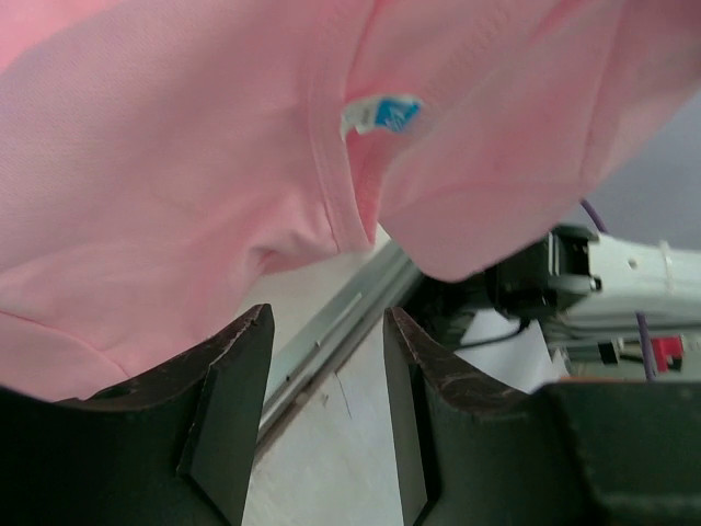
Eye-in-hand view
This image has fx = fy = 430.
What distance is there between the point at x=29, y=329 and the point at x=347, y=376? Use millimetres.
227
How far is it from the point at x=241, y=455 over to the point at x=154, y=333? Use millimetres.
141
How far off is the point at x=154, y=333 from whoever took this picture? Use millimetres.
230
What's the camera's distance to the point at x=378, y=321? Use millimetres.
393
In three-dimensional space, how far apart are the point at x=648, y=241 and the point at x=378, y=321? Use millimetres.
479
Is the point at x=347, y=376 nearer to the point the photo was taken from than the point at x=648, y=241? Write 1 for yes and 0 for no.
1
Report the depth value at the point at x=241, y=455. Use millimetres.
111
